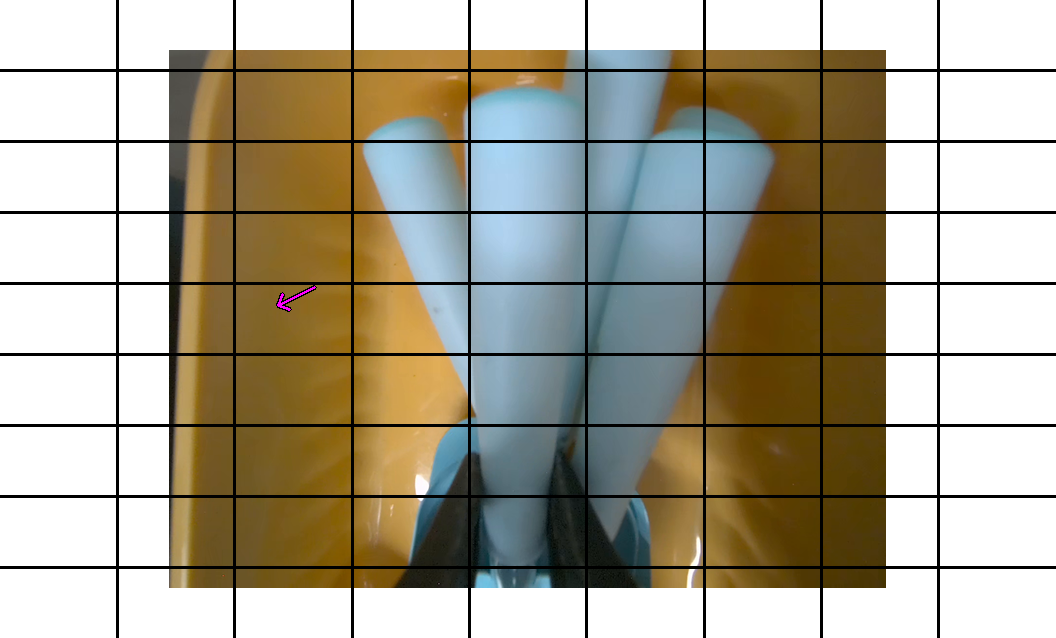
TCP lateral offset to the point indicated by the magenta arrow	Left: 7.1 cm
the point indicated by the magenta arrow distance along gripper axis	2.3 cm
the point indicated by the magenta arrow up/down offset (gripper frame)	Up: 4.1 cm
